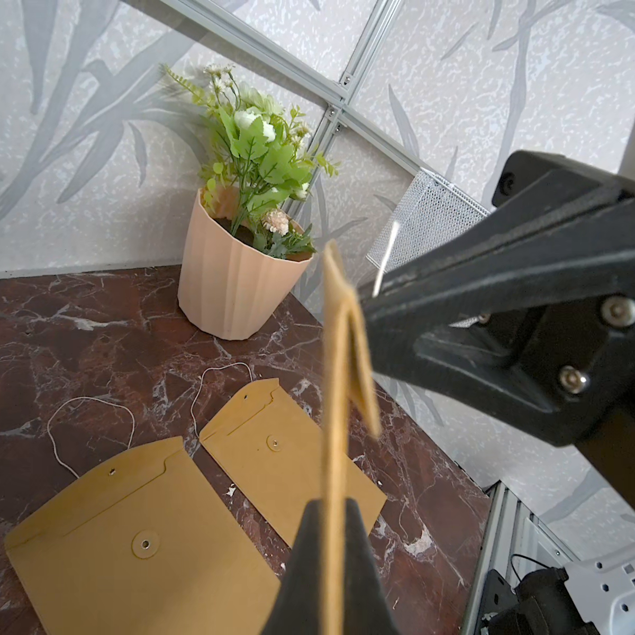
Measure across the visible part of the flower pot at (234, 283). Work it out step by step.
Real size ≈ 16.2 cm
Opposite edges: (184, 251), (277, 305)
Apparent size = √((277 - 184)² + (305 - 251)²) = 108 px
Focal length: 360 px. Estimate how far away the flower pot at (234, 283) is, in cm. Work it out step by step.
Depth = focal length · real size / apparent size = 360 · 16.2 / 108 = 54.0 cm
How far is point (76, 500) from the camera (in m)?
0.326
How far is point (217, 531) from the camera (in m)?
0.390
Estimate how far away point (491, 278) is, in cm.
7.9
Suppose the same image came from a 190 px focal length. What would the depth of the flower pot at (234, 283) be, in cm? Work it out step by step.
Depth = focal length · real size / apparent size = 190 · 16.2 / 108 = 28.5 cm
